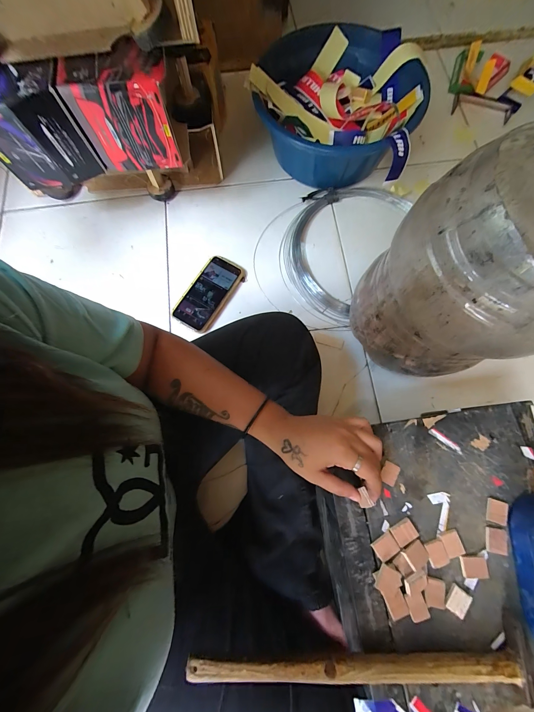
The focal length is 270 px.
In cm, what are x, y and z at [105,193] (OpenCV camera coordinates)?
(-38.6, -38.9, 64.8)

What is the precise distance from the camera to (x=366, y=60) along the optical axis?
62.8 centimetres

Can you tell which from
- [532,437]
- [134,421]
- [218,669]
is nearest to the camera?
[134,421]

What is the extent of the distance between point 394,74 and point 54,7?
2.080ft

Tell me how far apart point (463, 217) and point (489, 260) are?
1.90 inches

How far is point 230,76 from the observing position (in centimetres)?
72.7

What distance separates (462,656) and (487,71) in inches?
44.05

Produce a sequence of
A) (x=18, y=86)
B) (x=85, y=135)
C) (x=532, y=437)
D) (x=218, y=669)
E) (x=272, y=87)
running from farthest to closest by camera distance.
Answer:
(x=272, y=87)
(x=85, y=135)
(x=18, y=86)
(x=532, y=437)
(x=218, y=669)

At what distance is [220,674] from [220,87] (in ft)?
3.118

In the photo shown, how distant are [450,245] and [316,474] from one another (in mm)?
274

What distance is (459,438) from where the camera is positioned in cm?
32.9

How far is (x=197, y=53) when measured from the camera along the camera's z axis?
54.4 centimetres

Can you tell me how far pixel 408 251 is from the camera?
1.050ft

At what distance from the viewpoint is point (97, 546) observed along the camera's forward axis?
0.602 ft

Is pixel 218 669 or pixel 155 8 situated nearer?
pixel 218 669

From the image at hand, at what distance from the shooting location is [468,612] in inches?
11.01

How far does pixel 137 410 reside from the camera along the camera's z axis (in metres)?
0.230

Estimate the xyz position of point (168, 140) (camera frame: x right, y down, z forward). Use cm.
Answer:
(-16.8, -36.8, 46.3)

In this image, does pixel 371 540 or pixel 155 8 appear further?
pixel 155 8

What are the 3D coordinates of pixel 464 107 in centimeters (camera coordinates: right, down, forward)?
(52.4, -65.8, 71.8)

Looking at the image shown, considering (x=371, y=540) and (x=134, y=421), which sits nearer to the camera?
(x=134, y=421)

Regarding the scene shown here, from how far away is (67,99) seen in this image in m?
0.391

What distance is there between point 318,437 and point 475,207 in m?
0.268
